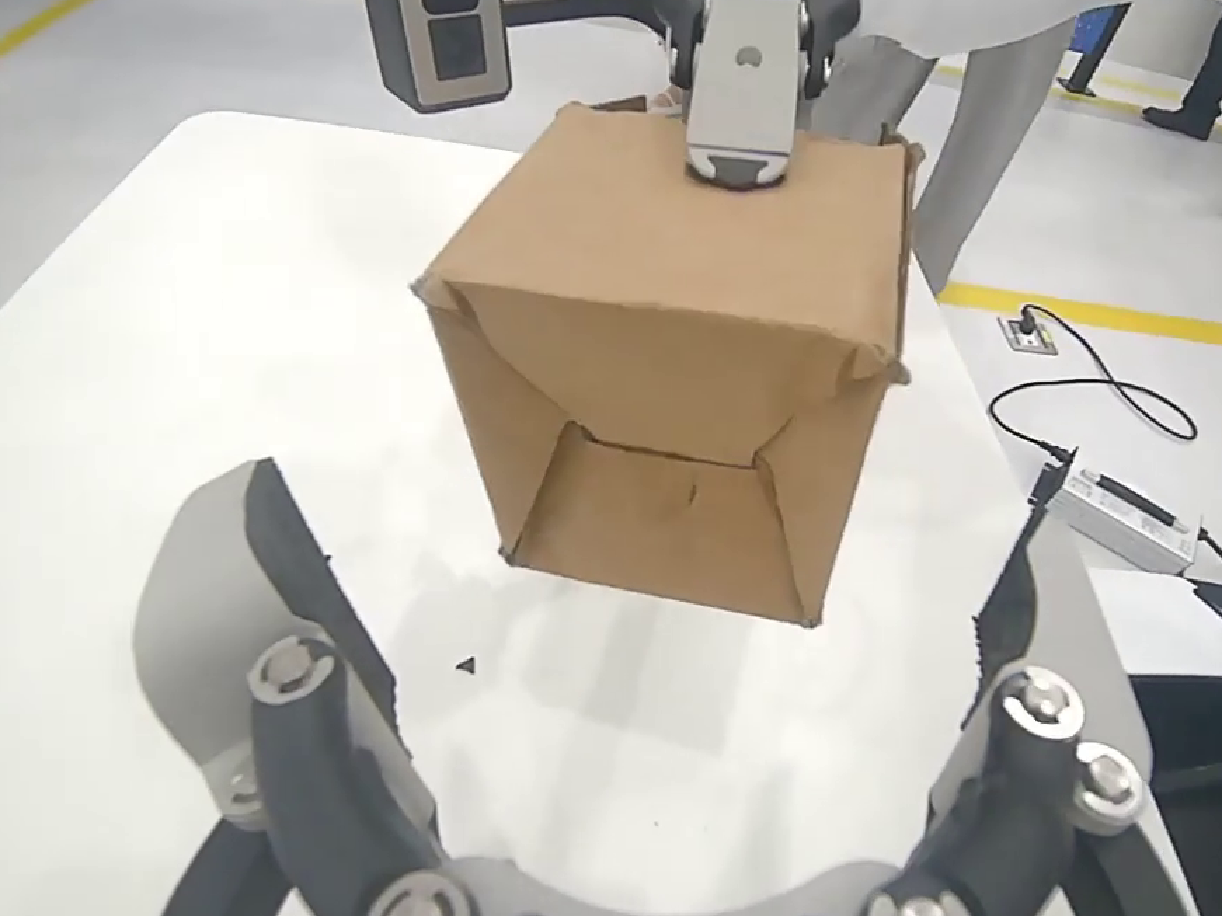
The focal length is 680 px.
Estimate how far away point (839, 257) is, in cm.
11.6
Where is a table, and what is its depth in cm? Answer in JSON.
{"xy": [30, 428], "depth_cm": 30.6}
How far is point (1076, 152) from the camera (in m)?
2.385
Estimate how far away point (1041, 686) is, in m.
0.079
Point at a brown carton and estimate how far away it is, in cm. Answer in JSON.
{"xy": [674, 401], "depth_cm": 12.7}
